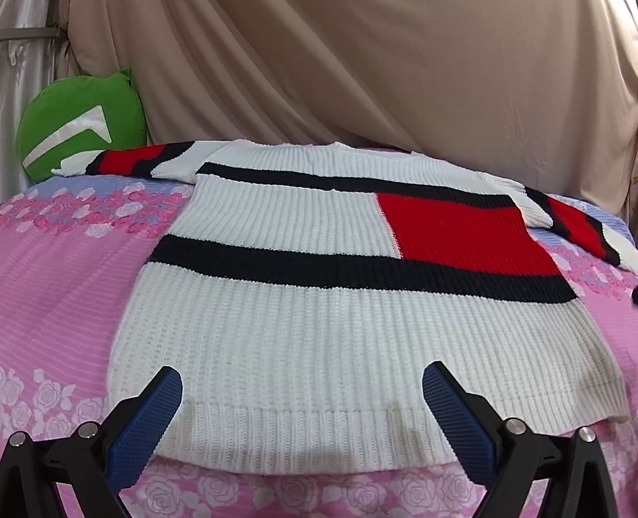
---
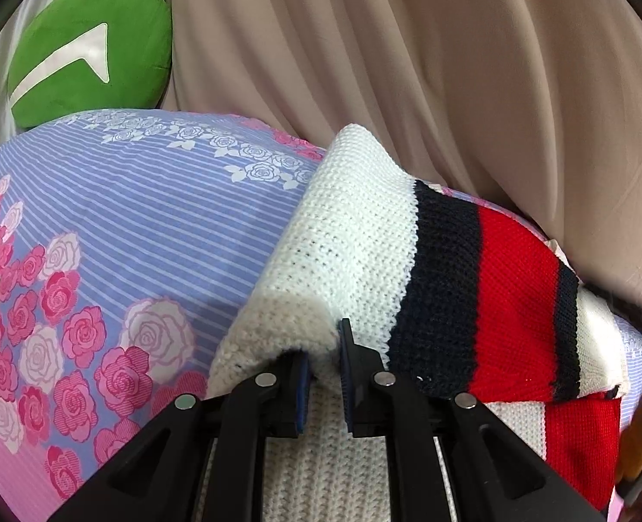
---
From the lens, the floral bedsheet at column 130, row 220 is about 121 mm away.
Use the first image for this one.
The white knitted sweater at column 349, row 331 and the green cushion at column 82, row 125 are 666 mm apart.
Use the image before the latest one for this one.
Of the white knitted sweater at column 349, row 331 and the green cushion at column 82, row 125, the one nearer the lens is the white knitted sweater.
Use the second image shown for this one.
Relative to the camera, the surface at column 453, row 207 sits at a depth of 150 mm.
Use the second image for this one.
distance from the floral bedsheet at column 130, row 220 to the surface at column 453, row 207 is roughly 193 mm
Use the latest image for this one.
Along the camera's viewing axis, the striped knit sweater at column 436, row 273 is 126 mm out.
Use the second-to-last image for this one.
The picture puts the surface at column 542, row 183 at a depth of 508 mm.
